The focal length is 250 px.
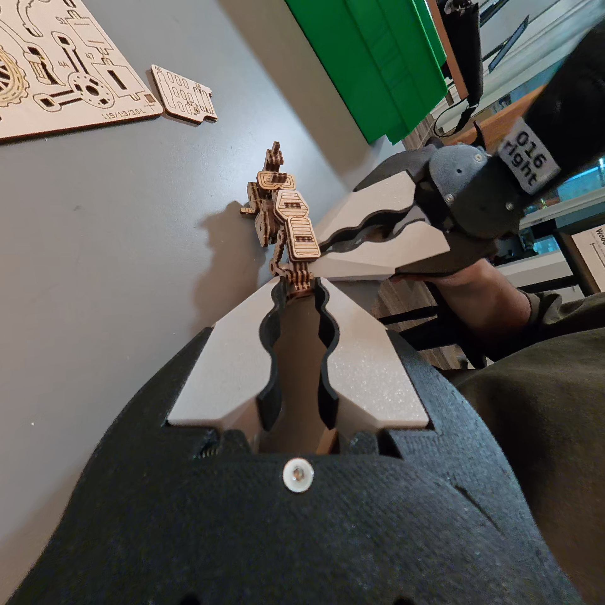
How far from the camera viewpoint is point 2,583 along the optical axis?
71mm

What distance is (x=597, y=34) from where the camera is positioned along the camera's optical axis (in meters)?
0.10

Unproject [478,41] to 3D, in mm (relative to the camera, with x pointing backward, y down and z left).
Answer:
(-1080, -1109, -749)

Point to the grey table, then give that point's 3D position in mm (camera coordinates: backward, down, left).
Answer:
(98, 262), at (-105, -17, 85)

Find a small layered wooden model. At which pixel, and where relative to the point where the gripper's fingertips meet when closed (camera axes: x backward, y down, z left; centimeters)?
[285,216], offset (1.9, -3.1, 0.9)

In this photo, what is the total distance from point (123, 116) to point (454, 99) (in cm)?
176.5

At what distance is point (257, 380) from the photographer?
74mm

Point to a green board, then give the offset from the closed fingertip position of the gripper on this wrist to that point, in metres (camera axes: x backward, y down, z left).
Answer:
(370, 59), offset (-0.136, -0.262, -0.077)

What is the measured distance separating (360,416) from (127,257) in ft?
0.38

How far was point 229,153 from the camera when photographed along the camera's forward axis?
0.17 m

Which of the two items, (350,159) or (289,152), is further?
(350,159)

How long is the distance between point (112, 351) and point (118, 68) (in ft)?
0.46

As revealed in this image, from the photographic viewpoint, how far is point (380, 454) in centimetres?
6.4

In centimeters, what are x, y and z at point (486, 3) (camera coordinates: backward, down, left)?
(-438.1, -516.5, -317.4)

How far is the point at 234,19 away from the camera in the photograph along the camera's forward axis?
210mm

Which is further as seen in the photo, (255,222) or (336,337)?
(255,222)

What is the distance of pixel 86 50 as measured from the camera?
0.12 meters

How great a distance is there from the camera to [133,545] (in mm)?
41

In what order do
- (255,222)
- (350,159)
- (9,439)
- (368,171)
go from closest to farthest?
(9,439), (255,222), (350,159), (368,171)

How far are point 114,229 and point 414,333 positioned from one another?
0.46 metres
